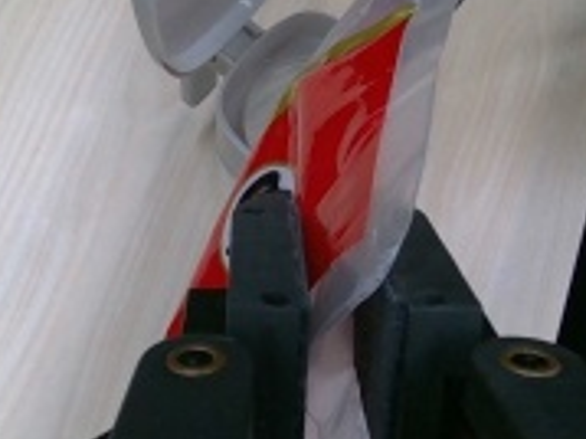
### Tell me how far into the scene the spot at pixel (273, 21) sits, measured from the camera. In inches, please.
~16.6 in

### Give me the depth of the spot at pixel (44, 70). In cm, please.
~40.3 cm

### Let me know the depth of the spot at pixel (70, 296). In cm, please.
~36.5 cm

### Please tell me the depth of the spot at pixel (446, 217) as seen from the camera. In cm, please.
~39.0 cm

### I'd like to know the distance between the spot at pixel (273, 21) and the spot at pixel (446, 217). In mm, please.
~153 mm

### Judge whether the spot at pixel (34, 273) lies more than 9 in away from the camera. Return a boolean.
true

